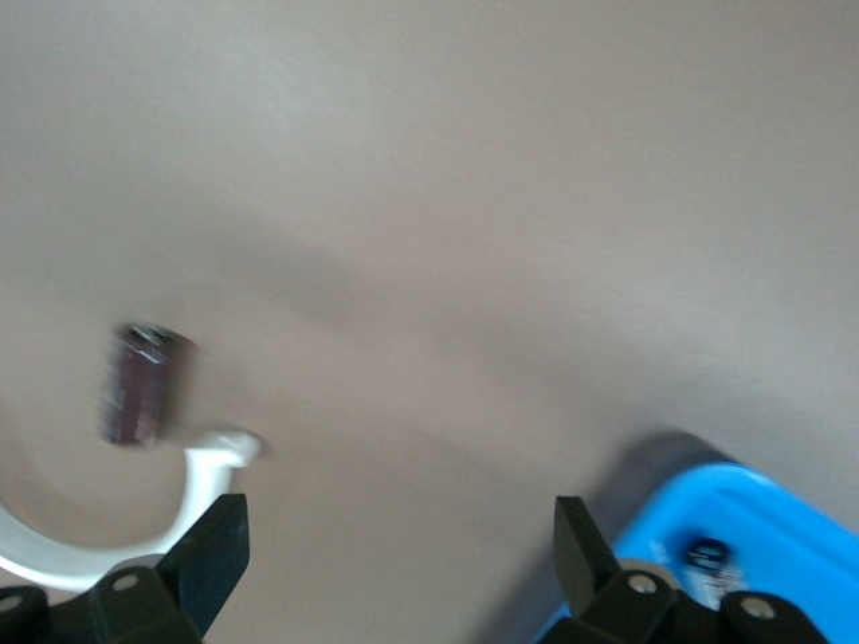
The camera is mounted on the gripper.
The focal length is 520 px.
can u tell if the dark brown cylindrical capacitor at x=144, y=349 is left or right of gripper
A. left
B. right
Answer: A.
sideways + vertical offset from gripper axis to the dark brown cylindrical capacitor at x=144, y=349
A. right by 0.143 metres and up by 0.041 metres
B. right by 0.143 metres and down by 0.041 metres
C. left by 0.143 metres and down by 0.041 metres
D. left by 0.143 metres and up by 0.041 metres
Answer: D.
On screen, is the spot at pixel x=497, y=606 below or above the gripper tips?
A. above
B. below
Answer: B.
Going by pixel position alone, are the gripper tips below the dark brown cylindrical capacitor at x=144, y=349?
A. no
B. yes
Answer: B.
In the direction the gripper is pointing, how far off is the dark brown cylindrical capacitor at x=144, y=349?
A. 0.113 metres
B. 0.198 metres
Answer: A.
